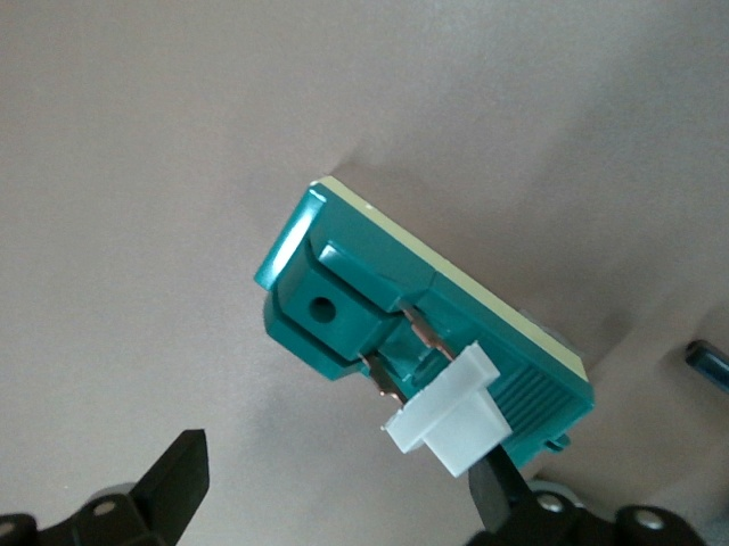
(1) The white lever seen at [449, 419]: does the gripper go up or down in its camera picture to point straight at it? Write "not visible" for anything that's not in the picture.
Solution: up
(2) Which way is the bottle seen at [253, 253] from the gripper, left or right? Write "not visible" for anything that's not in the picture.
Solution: not visible
